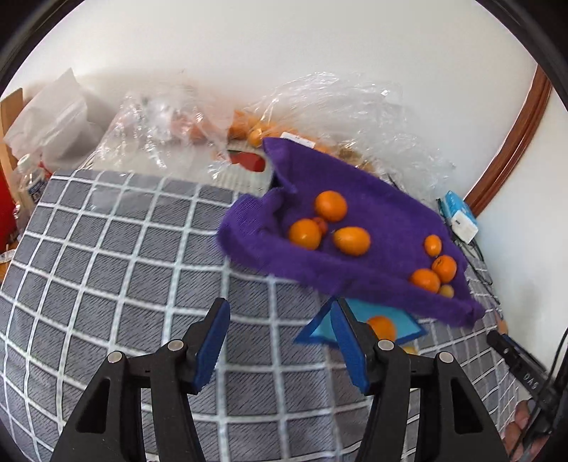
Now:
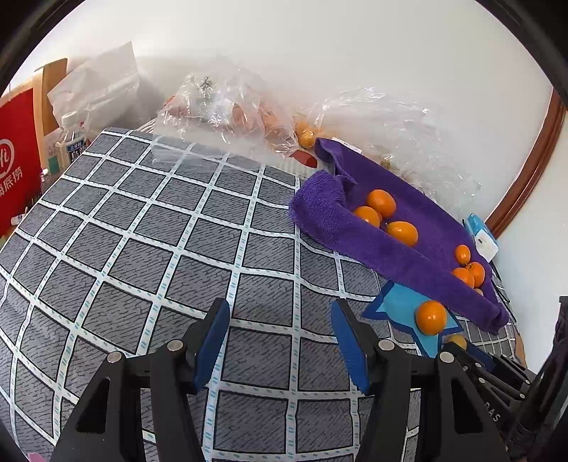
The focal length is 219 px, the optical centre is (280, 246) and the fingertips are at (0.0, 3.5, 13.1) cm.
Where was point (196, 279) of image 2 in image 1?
[138, 324]
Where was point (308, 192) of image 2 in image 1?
[232, 221]
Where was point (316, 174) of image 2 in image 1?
[240, 200]
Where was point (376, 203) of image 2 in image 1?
[324, 207]
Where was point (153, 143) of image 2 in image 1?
[95, 182]
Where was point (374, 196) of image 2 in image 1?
[322, 200]
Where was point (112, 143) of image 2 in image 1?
[60, 189]
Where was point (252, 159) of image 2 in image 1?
[189, 180]
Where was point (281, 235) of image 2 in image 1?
[209, 268]
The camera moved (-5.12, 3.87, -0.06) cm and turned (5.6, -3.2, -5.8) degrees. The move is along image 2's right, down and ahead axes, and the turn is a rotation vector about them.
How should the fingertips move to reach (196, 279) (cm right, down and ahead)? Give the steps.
Match in image 1: (138, 324)
Lens distortion: too large to triangulate
Estimated depth ≈ 12.9 cm
Right of the camera ≈ -5.2 cm
Down from the camera ≈ 2.1 cm
From the fingertips = (right, down, depth) − fingertips = (-5.2, 2.1, 12.9) − (0.0, 3.5, 13.1) = (-5.2, -1.4, -0.2) cm
Between the fingers? no
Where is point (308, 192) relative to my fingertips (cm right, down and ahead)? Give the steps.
Match in image 1: (232, 221)
Lens distortion: small
Corrected for the turn = (232, 221) rotated by (-5.6, 3.2, 5.8) degrees = (247, 239)
Shift in x = 247 − 308 = -61 px
Pixels from centre = 247 − 280 = -33 px
Depth = (focal length × move right − pixels from centre × move ahead) / shift = (219 × (-5.12) − (-33) × (-0.06)) / (-61) = (-1121.28 − 1.98) / (-61) = -1123.26 / (-61) = 18.4 cm
Right of the camera = (x − centre x) × depth / focal length = (308 − 280) × 18.4 / 219 = 2.4 cm
Down from the camera = (y − centre y) × depth / focal length = (192 − 246) × 18.4 / 219 = -4.5 cm
From the fingertips = (right, down, depth) − fingertips = (2.4, -4.5, 18.4) − (0.0, 3.5, 13.1) = (2.4, -8.0, 5.3) cm
Between the fingers? no
